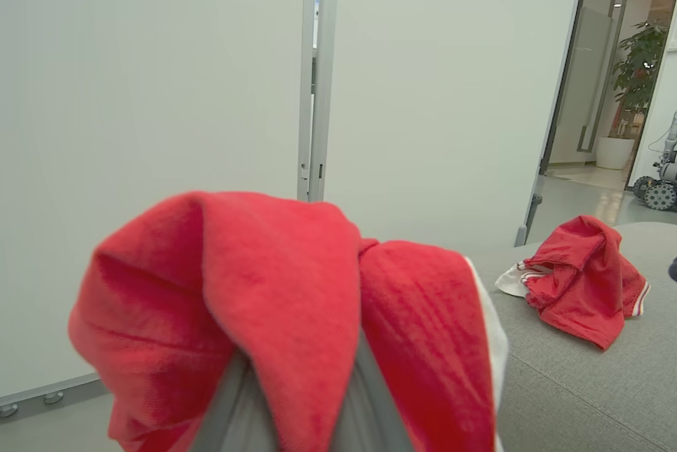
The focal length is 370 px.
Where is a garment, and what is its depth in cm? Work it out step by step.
Pixel: (580, 283)
Edge pixels: (545, 321), (618, 246)
Size in pixels = sqrt((618 - 545)^2 + (321 - 246)^2) = 105 px
Actual size ≈ 13.4 cm
Depth = focal length * actual size / size in pixels = 370 * 13.4 / 105 = 47.2 cm
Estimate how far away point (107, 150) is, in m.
0.678
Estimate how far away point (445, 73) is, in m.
1.020
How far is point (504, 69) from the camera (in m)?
1.131
